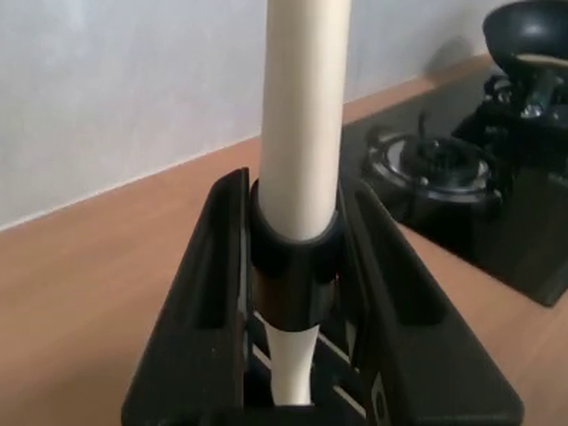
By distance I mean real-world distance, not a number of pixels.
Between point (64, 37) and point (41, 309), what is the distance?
0.30 m

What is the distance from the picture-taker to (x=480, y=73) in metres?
0.93

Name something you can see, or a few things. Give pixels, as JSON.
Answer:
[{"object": "handle", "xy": [305, 118]}]

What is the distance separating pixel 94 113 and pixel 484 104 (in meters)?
0.61

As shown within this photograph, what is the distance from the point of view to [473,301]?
461mm

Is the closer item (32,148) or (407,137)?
(32,148)

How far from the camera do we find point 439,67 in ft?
3.12

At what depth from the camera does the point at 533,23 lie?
2.753ft

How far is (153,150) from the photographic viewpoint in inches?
26.72

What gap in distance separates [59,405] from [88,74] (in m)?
0.38

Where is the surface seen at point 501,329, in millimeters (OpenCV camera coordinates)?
(200, 107, 435)

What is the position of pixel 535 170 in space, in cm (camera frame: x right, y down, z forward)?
(34.1, -5.8, 64.2)

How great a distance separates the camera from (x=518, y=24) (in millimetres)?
838

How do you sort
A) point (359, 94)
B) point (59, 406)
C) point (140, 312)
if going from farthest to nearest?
point (359, 94), point (140, 312), point (59, 406)

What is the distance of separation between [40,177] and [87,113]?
10.1 centimetres

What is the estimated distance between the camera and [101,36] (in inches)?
21.26

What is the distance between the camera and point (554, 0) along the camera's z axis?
836 mm

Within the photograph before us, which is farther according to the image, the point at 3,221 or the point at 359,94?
the point at 359,94
